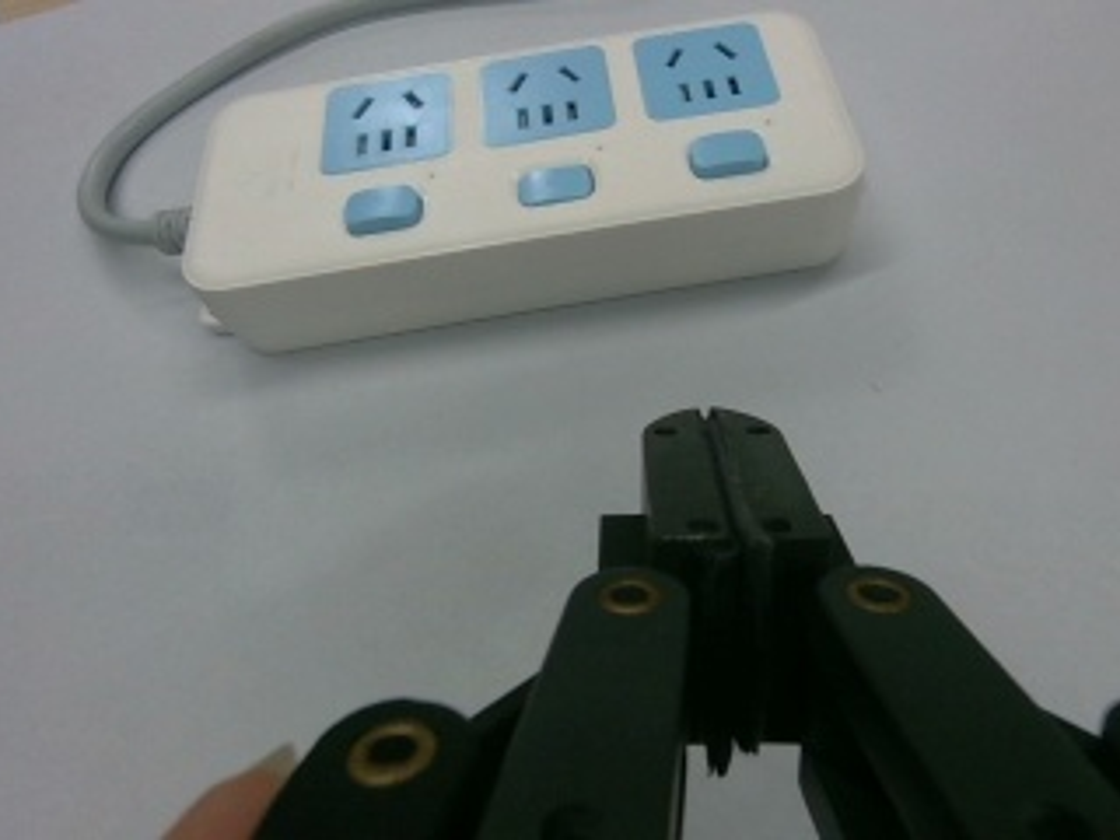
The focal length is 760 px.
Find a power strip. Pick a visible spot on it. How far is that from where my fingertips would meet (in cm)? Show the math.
Where the fingertips would meet: pixel (709, 471), depth ≈ 11.4 cm
Power strip: pixel (624, 166), depth ≈ 18.5 cm
Forward = object depth − fingertip depth = 18.5 − 11.4 = 7.1 cm
Right of the fingertips ≈ -1.4 cm
Down from the fingertips ≈ -6.9 cm
Total distance = √(forward² + right² + down²) = √(7.1² + (-1.4)² + (-6.9)²) = 10.0 cm
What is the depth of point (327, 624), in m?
0.166
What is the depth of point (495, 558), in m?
0.170
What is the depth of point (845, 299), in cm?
19.7
